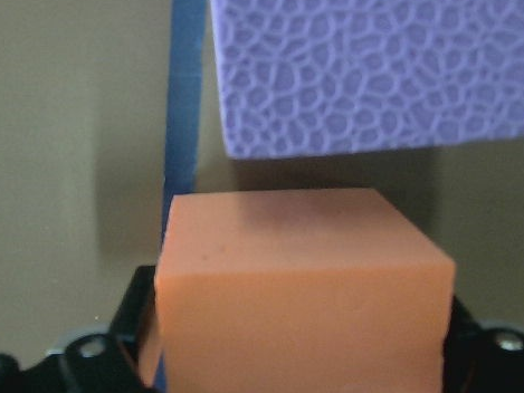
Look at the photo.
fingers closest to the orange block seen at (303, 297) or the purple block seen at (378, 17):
the orange block
